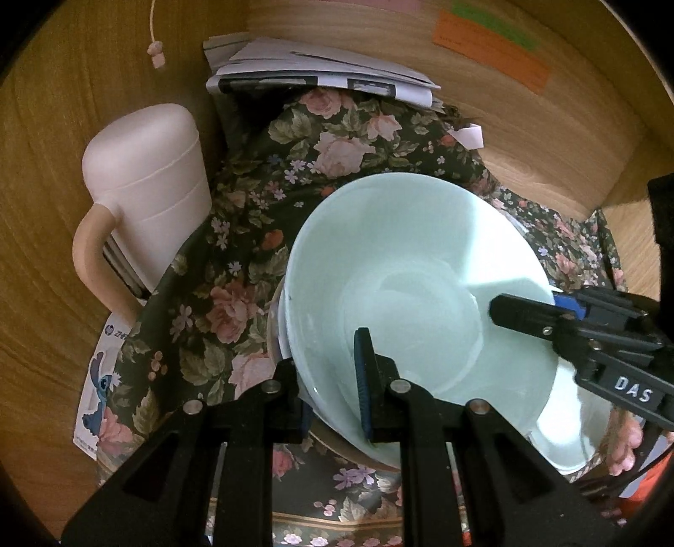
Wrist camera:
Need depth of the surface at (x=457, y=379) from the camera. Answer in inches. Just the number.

4.7

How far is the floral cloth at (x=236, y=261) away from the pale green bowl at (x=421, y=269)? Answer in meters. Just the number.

0.143

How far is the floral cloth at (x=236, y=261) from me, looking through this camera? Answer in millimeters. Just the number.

200

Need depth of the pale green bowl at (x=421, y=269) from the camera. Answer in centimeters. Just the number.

14.3

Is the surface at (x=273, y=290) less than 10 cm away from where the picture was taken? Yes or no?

no

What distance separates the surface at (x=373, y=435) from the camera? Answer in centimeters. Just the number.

6.2

